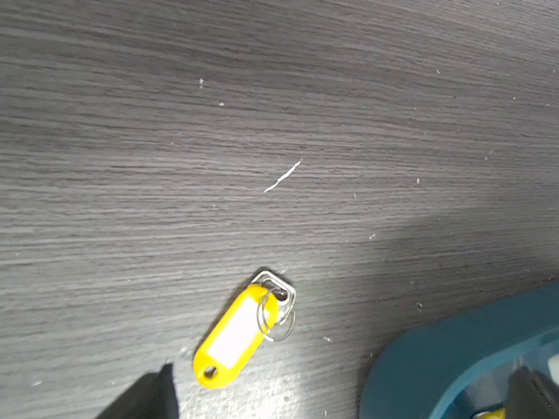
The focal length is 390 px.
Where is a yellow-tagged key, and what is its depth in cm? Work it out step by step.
Position in the image: (229, 346)
Endpoints: (222, 317), (259, 345)
Span in the image = sqrt((259 - 222)^2 + (345 - 317)^2) = 46 px
Actual span ≈ 2.2 cm
Distance = focal length * actual span / span in the image = 390 * 2.2 / 46 = 18.7 cm
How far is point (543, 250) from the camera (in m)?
0.281
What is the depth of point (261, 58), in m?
0.191
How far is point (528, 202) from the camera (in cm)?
27.4
